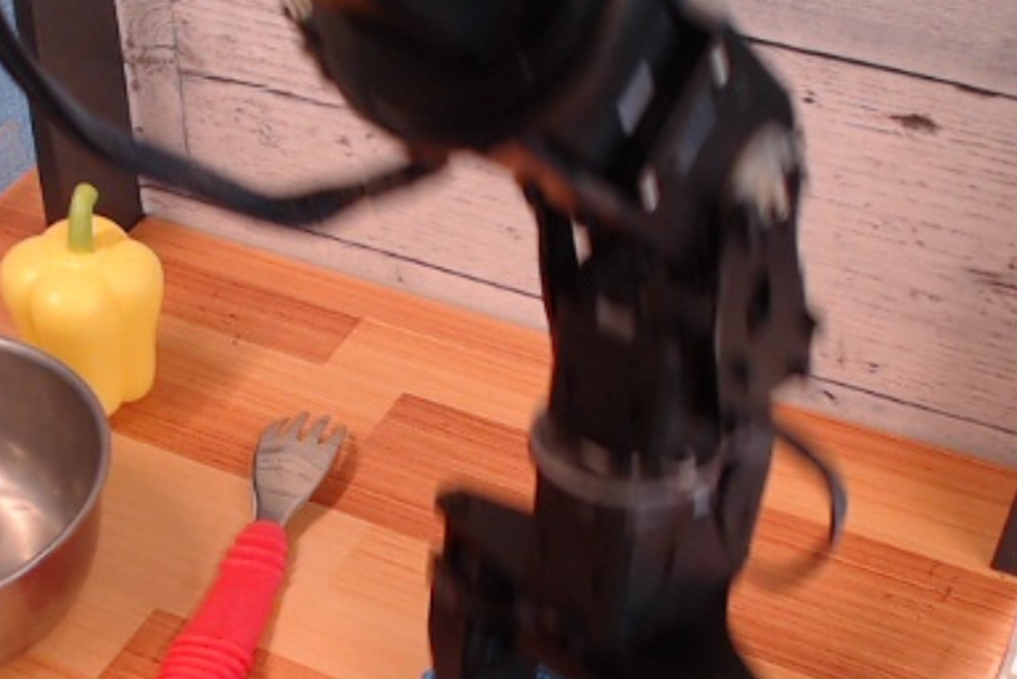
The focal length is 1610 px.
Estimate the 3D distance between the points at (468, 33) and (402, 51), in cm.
1.4
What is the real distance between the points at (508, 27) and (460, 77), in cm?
0.9
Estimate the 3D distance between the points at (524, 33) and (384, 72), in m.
0.02
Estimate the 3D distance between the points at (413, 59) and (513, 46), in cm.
1.5
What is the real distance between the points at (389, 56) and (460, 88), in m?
0.01
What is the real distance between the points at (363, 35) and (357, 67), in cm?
0.5
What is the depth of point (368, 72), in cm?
22.4
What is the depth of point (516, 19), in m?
0.21
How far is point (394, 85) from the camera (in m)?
0.22
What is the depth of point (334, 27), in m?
0.23
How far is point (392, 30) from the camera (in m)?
0.22
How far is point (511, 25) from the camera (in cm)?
21.3
